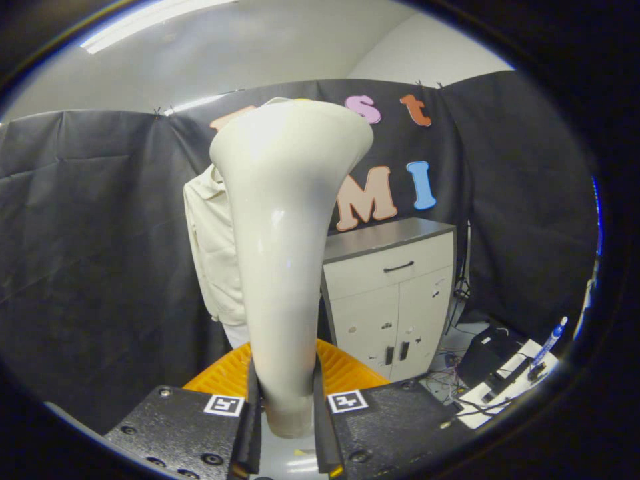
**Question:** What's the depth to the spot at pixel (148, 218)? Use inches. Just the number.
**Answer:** 25.8

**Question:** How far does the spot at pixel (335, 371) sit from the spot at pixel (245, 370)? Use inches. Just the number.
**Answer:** 1.8

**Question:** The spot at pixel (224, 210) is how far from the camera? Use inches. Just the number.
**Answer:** 25.7

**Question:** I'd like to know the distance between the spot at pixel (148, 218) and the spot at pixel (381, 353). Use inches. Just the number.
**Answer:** 45.9

